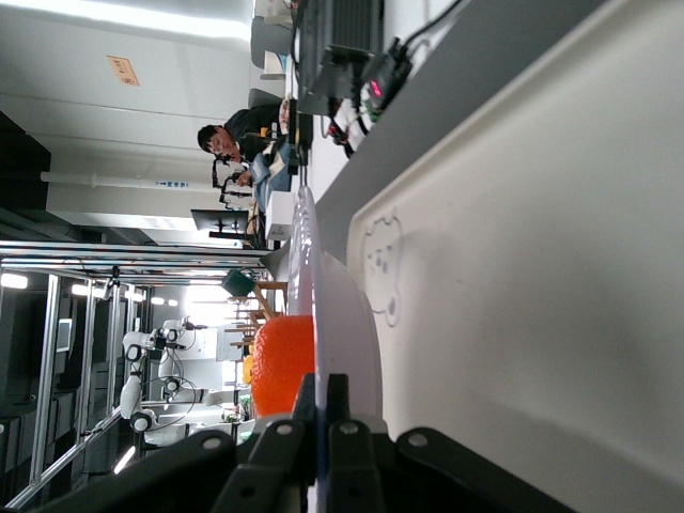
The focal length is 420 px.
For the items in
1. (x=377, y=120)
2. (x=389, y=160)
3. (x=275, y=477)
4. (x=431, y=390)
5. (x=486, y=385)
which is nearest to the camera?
(x=275, y=477)

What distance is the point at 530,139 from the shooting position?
18.3 cm

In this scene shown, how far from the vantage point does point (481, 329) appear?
215 millimetres

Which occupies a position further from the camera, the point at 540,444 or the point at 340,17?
the point at 340,17

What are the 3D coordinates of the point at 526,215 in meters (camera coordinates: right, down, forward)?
(0.081, -0.019, 0.185)

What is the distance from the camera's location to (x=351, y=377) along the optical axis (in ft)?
0.54

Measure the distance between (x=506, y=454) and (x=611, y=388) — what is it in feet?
0.23

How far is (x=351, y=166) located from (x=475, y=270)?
1.032 feet

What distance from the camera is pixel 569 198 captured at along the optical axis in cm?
16.1

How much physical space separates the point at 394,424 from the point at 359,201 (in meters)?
0.24

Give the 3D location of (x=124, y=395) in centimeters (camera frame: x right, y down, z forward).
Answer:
(-130.6, 81.7, 242.8)

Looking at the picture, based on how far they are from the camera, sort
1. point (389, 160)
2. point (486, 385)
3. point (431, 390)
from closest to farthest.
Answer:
point (486, 385) → point (431, 390) → point (389, 160)

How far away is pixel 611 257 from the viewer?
0.14 meters

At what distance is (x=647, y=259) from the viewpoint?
0.13 metres

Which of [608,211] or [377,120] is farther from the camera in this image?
[377,120]

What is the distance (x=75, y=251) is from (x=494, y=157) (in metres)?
1.45

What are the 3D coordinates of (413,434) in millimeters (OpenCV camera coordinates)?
(19, 48, 112)

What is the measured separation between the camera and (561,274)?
0.535ft

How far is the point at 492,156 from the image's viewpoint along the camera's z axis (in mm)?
212

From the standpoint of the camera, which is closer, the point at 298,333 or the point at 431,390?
the point at 298,333

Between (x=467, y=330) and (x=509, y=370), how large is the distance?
39mm

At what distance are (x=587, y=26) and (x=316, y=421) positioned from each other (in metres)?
0.17

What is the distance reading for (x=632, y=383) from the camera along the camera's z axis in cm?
13.1
